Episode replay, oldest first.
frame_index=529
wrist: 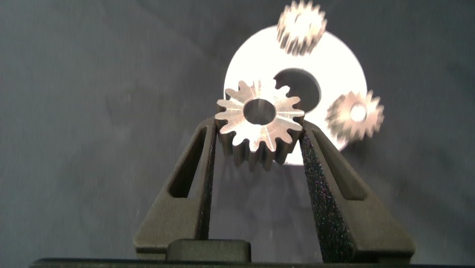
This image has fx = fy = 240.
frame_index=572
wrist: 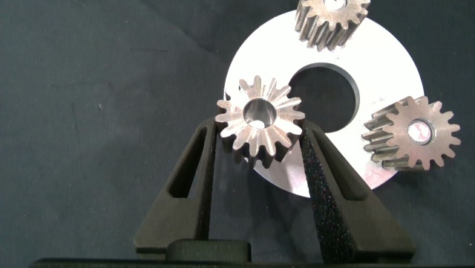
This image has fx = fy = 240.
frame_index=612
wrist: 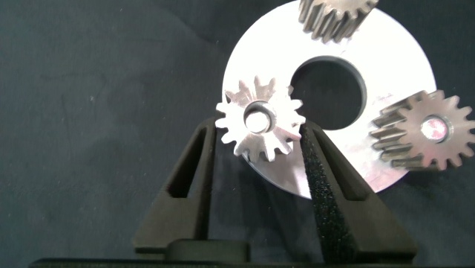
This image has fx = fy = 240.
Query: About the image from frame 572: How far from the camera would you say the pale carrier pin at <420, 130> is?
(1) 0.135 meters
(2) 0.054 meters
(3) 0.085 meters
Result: (1) 0.135 meters
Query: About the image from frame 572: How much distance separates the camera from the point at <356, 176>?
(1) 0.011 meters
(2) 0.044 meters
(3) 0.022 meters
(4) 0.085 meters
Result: (4) 0.085 meters
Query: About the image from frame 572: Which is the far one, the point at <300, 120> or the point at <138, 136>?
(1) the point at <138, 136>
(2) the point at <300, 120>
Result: (1) the point at <138, 136>
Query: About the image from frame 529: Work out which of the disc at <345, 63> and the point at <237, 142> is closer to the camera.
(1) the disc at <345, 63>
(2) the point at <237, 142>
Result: (2) the point at <237, 142>
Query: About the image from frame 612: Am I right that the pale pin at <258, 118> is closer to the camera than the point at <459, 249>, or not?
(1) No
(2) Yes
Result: (2) Yes
